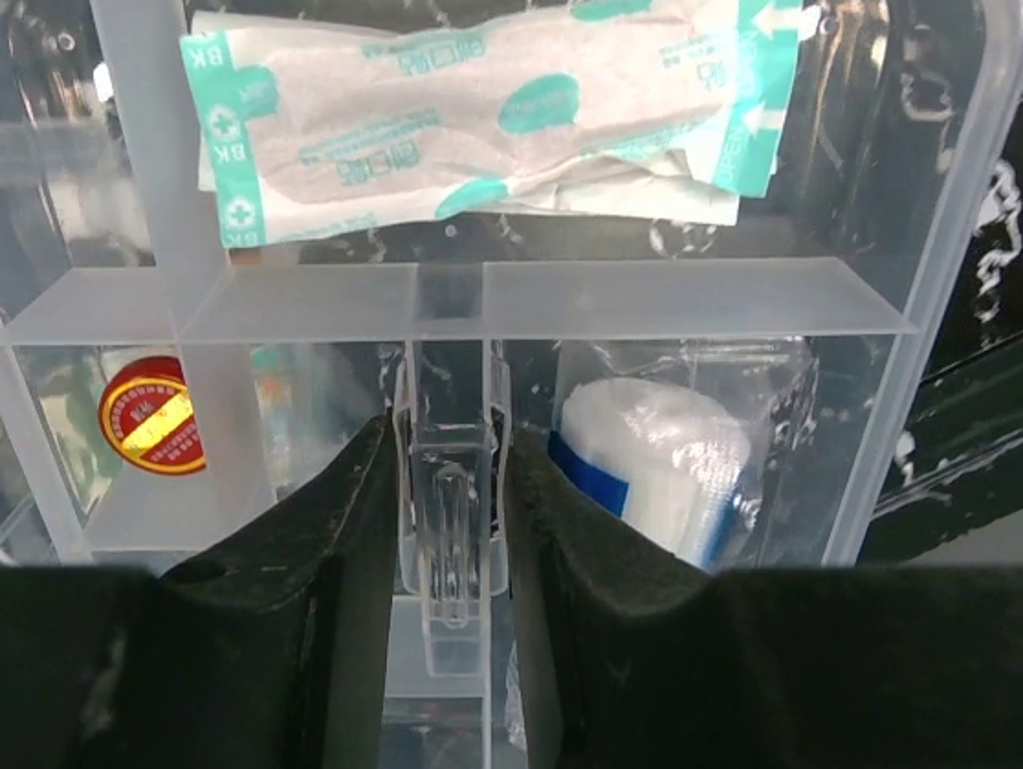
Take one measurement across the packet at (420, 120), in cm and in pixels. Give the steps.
Real span ≈ 8.6 cm
Endpoints: (207, 147), (793, 75)
Apparent span = sqrt((793 - 207)^2 + (147 - 75)^2) = 590 px
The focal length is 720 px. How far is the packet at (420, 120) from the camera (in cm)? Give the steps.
Depth = focal length * real span / apparent span = 720 * 8.6 / 590 = 10.5 cm
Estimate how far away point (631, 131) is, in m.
0.105
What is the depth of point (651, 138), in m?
0.105
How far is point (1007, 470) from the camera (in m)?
0.425
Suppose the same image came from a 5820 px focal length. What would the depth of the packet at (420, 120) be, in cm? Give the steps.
Depth = focal length * real span / apparent span = 5820 * 8.6 / 590 = 84.8 cm
